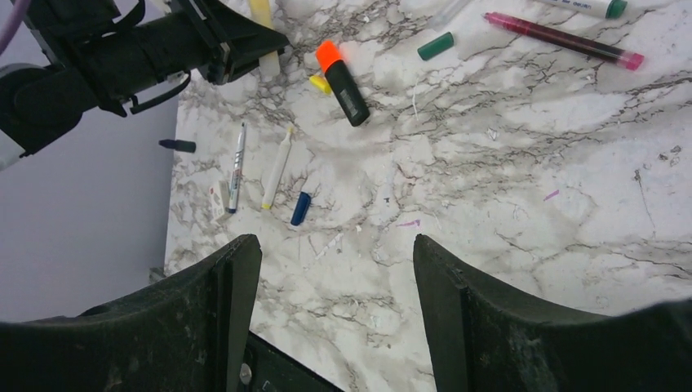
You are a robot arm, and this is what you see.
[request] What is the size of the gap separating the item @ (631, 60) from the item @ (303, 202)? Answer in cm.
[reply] 25.2
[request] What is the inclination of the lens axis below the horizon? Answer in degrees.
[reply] 48
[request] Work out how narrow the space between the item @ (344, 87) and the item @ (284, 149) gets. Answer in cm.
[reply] 8.8
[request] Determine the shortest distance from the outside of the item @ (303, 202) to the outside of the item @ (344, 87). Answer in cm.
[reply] 10.4
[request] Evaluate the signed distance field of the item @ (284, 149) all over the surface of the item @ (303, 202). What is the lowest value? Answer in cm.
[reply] 5.2
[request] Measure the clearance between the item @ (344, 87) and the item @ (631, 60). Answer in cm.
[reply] 13.1
